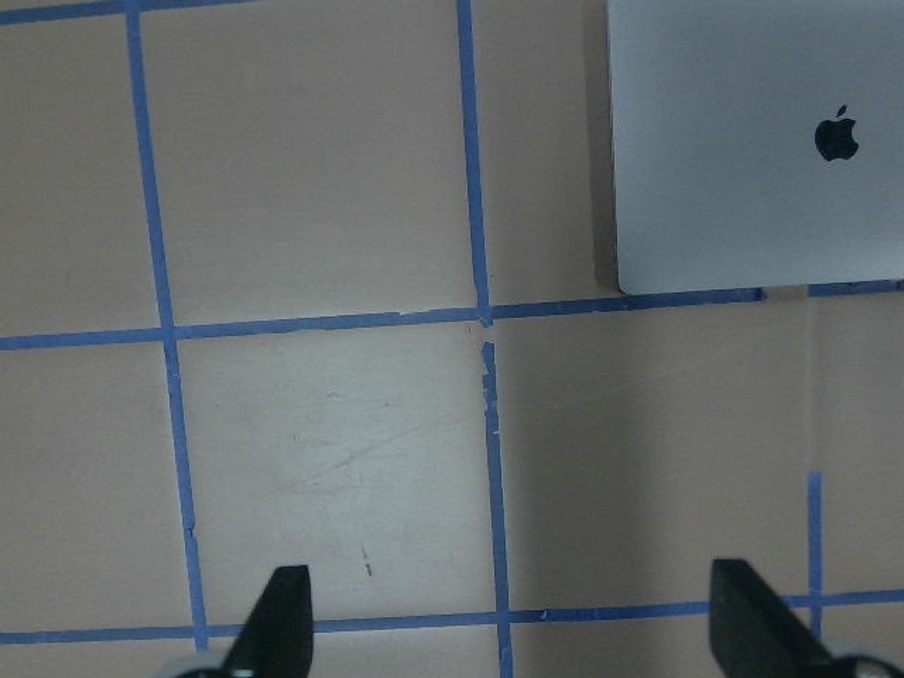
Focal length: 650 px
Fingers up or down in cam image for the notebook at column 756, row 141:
up
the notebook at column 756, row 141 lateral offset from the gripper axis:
19.8 centimetres right
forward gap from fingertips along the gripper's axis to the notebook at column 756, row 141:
32.5 centimetres
